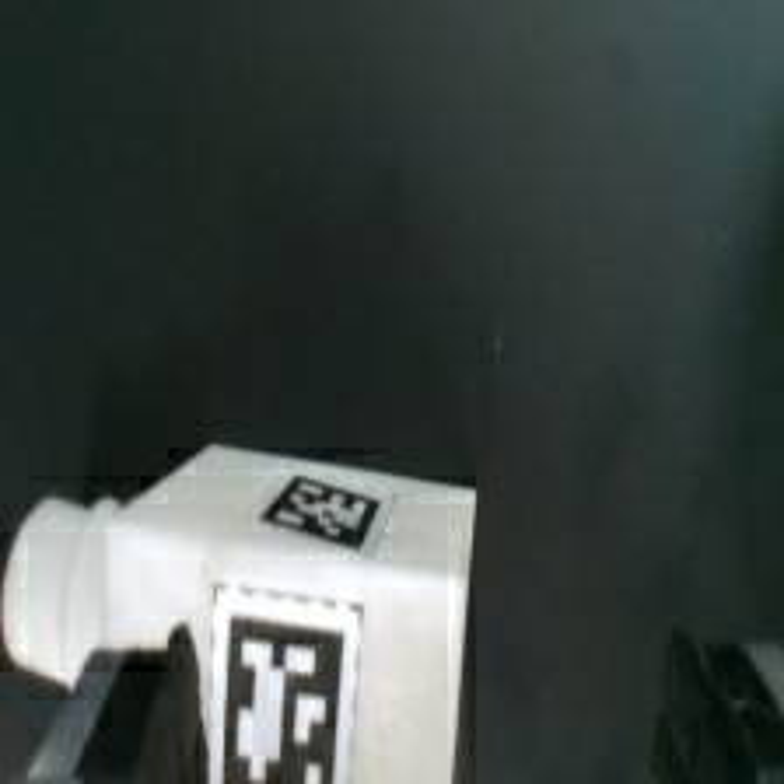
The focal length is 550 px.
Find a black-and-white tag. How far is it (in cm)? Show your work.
Position in the image: (285, 670)
Opposite edges: (216, 685), (356, 690)
Apparent span = √((356 - 216)² + (690 - 685)²) = 140 px
Actual span ≈ 2.5 cm
Depth = focal length · actual span / apparent span = 550 · 2.5 / 140 = 9.8 cm
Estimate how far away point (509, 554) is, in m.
0.14
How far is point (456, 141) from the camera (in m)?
0.12
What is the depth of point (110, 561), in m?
0.09
